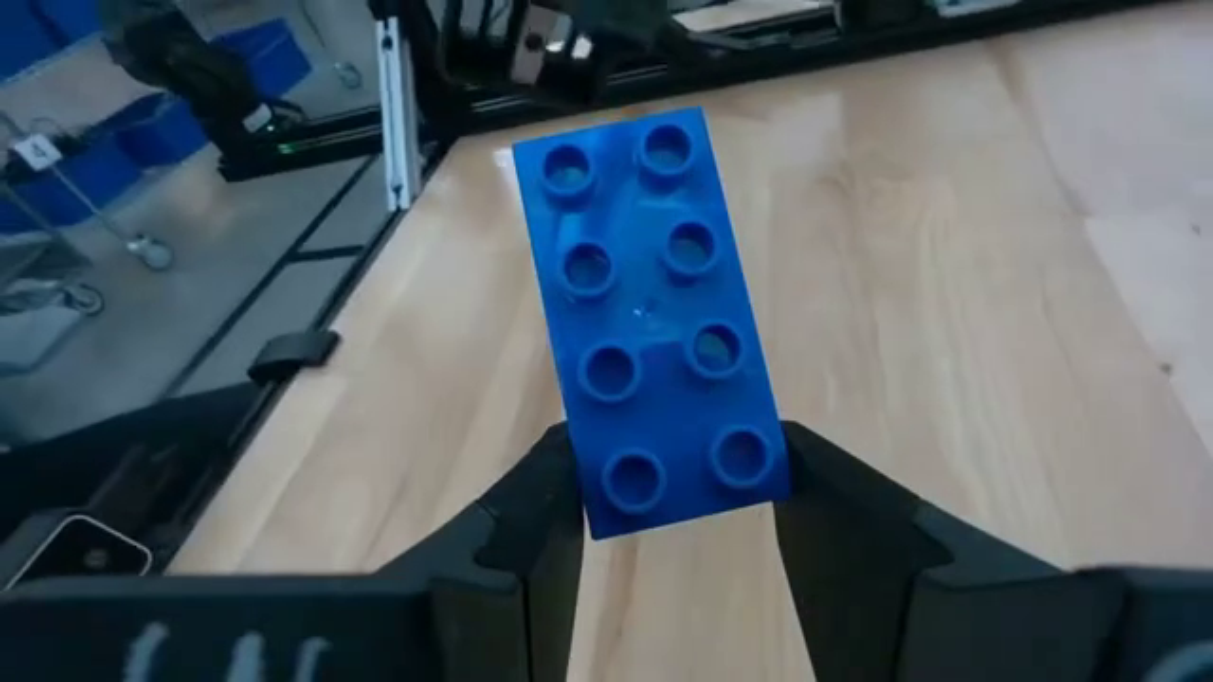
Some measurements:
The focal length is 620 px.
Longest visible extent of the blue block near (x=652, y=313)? around 6.5 centimeters
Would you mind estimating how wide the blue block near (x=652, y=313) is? around 3.2 centimeters
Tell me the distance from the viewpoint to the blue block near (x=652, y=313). around 9.7 centimeters
